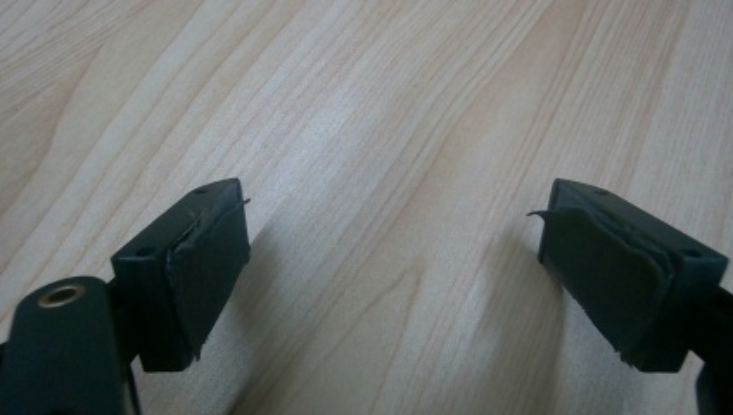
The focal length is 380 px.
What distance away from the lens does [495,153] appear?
0.116 meters

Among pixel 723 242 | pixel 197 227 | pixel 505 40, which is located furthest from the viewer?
pixel 505 40

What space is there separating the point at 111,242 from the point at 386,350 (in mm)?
80

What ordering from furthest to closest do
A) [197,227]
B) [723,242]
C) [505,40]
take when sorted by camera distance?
[505,40] → [723,242] → [197,227]

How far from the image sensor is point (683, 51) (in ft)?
0.440

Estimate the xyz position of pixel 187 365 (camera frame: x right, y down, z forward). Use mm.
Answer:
(-32, 28, 67)

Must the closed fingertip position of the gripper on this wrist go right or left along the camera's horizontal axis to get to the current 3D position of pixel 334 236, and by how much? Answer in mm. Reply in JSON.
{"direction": "left", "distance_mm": 19}

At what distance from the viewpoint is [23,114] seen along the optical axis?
0.397 ft

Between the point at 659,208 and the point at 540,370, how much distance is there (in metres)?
0.061

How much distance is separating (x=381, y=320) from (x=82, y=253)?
8.3 cm

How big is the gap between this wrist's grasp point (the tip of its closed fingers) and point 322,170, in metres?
0.027

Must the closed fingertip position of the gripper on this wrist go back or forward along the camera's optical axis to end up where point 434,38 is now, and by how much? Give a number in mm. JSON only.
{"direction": "forward", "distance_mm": 24}

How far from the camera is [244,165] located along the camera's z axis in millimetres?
113

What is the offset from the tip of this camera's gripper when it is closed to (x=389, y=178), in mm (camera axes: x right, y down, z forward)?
(-3, -11, 0)

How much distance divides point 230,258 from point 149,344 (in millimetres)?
24

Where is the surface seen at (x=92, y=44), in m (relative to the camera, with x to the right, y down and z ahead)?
(-0.099, -0.059, 0.134)

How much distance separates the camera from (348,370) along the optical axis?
90mm

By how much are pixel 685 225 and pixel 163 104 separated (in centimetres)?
16.4

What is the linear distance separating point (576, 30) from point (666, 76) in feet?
0.113

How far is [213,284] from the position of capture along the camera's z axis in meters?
0.075

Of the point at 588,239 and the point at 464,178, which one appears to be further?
the point at 464,178

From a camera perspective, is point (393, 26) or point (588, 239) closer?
point (588, 239)

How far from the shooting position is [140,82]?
127 mm

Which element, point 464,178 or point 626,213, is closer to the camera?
point 626,213

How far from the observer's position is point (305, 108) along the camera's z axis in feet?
0.401

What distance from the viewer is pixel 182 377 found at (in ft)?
0.294

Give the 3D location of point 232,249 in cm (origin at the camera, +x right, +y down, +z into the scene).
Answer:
(-3.0, 0.9, 8.4)
